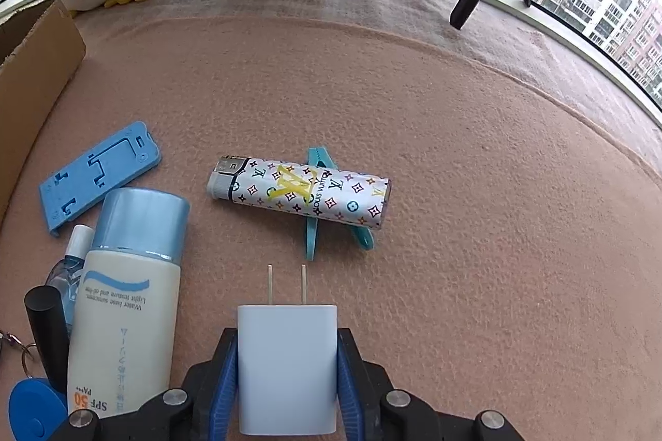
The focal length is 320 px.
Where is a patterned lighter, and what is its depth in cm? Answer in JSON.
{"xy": [340, 196], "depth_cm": 12.6}
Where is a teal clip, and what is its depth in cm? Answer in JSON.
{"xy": [317, 156], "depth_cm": 14.9}
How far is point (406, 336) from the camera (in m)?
0.14
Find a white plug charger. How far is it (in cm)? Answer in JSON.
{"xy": [285, 343], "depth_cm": 10.8}
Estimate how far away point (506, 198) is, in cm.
15.9
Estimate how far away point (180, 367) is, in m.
0.13
